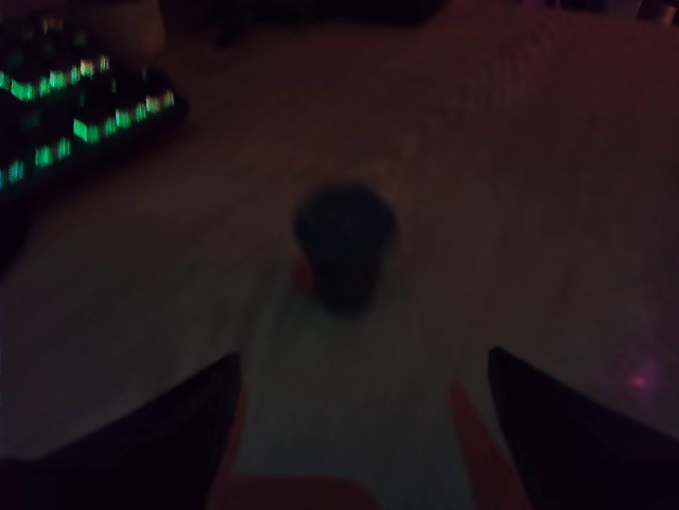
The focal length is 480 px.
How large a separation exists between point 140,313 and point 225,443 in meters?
0.08

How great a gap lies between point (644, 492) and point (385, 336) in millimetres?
105

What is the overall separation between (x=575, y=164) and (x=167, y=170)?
21.7 centimetres

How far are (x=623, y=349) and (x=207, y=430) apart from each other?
13.9cm

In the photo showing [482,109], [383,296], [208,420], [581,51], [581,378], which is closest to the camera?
[208,420]

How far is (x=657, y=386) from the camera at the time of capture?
0.505 feet

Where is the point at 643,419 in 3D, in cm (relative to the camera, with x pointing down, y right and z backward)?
(4.9, 9.2, -14.6)

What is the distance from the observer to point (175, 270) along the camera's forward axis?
201 millimetres

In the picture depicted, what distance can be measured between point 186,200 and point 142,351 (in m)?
0.09

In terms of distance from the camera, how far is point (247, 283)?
0.636 ft

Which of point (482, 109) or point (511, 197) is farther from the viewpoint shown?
point (482, 109)

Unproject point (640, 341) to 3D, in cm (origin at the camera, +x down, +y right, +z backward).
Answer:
(3.0, 10.4, -16.7)

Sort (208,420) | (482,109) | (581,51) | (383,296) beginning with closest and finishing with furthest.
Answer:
(208,420)
(383,296)
(482,109)
(581,51)

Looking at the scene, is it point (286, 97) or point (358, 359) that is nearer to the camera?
point (358, 359)

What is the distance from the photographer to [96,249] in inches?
8.37

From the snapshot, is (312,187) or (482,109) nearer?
(312,187)

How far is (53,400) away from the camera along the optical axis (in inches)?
6.13

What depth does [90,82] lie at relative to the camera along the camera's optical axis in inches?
10.07

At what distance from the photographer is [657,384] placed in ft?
0.51

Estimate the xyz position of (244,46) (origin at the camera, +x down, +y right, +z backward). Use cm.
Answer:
(-17.6, -7.9, -40.7)

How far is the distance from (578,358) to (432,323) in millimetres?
49

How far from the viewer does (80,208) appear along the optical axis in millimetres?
236

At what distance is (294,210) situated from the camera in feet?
0.76
